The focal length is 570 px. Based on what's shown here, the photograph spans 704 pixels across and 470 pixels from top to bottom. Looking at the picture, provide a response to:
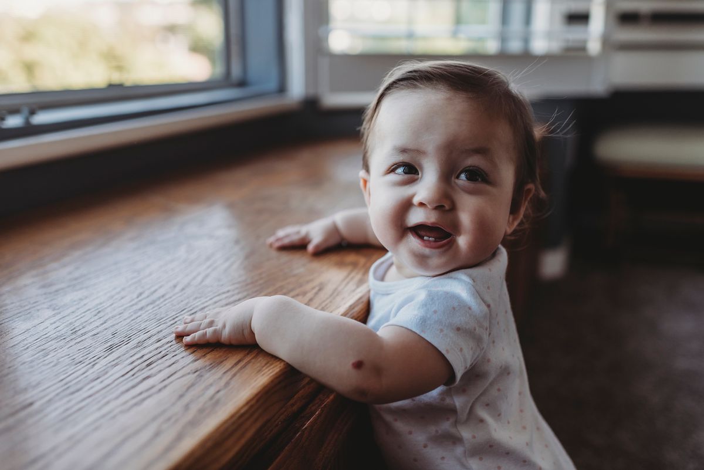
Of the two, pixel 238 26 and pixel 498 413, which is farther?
pixel 238 26

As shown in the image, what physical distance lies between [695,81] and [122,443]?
2.46 m

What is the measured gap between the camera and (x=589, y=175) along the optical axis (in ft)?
8.39

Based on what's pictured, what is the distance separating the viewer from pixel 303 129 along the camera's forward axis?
1.81 metres

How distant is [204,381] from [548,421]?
1164 mm

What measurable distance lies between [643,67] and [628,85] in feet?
0.27

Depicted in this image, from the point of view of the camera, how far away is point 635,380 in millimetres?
1558

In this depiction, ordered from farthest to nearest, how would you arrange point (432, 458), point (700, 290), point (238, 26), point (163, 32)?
point (700, 290) → point (238, 26) → point (163, 32) → point (432, 458)

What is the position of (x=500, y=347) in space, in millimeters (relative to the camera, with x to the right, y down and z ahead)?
(150, 114, 582)

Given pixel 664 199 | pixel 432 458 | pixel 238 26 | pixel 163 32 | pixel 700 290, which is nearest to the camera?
pixel 432 458

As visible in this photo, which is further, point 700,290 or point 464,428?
point 700,290

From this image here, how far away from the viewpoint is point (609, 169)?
2.20m

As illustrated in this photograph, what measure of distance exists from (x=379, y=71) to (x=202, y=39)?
51 cm

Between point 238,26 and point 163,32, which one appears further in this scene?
point 238,26

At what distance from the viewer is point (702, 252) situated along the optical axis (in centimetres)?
241

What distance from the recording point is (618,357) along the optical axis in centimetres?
167

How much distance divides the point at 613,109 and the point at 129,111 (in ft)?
7.04

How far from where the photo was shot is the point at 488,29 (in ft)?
5.89

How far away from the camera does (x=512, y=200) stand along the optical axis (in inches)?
24.0

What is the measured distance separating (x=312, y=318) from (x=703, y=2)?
2.34m

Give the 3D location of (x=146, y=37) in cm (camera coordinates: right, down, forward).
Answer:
(-48, -46, 134)

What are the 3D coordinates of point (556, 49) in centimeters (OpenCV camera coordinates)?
(68, -61, 190)

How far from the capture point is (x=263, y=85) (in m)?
1.75
